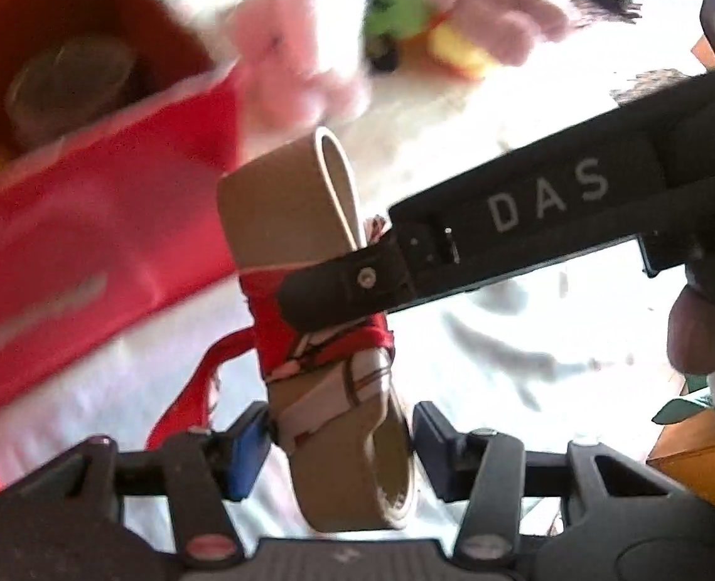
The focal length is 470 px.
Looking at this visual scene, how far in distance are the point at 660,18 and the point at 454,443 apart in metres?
1.592

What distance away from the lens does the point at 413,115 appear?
0.323 meters

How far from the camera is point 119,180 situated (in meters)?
0.119

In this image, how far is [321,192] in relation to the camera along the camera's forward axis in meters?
0.119

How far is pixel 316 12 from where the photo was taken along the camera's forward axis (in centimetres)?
20.9

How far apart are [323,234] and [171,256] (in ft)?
0.257

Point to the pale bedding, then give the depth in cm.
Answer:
(493, 332), 25.5 cm

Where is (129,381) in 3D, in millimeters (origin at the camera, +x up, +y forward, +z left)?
(-43, 201, 108)

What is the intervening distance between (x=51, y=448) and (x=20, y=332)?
77 millimetres

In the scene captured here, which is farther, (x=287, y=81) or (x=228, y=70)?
(x=287, y=81)

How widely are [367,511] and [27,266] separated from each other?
0.122 m

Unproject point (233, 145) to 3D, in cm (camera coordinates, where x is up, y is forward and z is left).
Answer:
(4.7, 14.3, 4.0)

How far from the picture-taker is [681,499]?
0.203ft

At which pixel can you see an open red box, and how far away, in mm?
[21, 182], 93 mm

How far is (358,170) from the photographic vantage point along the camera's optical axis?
288mm

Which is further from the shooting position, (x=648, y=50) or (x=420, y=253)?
(x=648, y=50)

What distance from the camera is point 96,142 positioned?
102 millimetres

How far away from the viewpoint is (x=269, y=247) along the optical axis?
12.5cm

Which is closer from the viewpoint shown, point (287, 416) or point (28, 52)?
point (287, 416)

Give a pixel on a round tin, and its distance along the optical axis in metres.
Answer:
[73,81], 0.235 metres
